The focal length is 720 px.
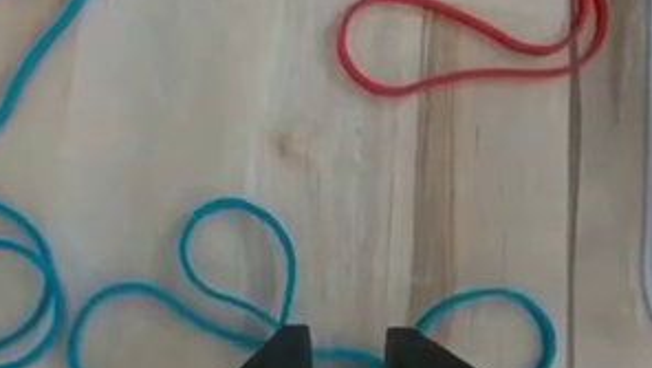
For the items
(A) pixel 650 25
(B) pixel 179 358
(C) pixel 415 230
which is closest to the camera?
(B) pixel 179 358

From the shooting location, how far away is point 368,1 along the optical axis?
0.636 ft

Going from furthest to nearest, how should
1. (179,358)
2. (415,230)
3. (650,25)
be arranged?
(650,25)
(415,230)
(179,358)

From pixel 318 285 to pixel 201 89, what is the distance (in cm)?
5.6

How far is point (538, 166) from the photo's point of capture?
19.6 centimetres

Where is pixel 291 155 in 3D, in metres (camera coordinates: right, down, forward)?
(-0.009, -0.007, 0.180)

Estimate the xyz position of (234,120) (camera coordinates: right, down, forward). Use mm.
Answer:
(-23, -15, 178)

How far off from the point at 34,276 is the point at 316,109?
7.9 cm

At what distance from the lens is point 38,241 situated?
0.159 m

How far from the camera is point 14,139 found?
0.540ft

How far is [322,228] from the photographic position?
178mm

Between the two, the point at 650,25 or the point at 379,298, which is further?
the point at 650,25

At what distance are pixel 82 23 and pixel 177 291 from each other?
0.069m

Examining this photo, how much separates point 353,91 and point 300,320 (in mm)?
60

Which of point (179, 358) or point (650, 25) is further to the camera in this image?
point (650, 25)

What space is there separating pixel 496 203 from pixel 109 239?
9.9 cm

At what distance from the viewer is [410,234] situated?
0.599ft

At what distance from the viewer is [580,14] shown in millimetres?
209

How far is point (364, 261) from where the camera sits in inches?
7.01

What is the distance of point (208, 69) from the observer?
0.590ft

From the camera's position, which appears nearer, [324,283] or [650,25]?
[324,283]

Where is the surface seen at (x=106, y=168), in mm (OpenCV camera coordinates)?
(-52, -3, 168)

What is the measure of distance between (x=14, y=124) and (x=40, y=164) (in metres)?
0.011
